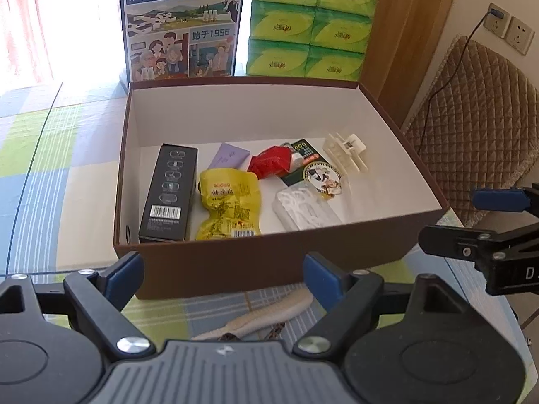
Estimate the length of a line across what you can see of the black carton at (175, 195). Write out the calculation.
Actual span: about 4.5 cm
Opposite edges: (148, 192), (192, 198)
Span in the image = sqrt((192 - 148)^2 + (198 - 192)^2) = 44 px
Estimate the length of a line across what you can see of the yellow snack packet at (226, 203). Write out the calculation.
Actual span: about 7.4 cm
Opposite edges: (202, 203), (260, 205)
Span in the image = sqrt((260 - 202)^2 + (205 - 203)^2) = 58 px
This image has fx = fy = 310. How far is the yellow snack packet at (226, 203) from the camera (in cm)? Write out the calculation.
Distance = focal length * actual span / span in the image = 310 * 7.4 / 58 = 39.6 cm
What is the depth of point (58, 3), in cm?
108.8
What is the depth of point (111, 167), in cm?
43.4
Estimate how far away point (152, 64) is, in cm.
51.1
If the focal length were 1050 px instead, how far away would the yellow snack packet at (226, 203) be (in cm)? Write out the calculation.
Distance = focal length * actual span / span in the image = 1050 * 7.4 / 58 = 134.0 cm
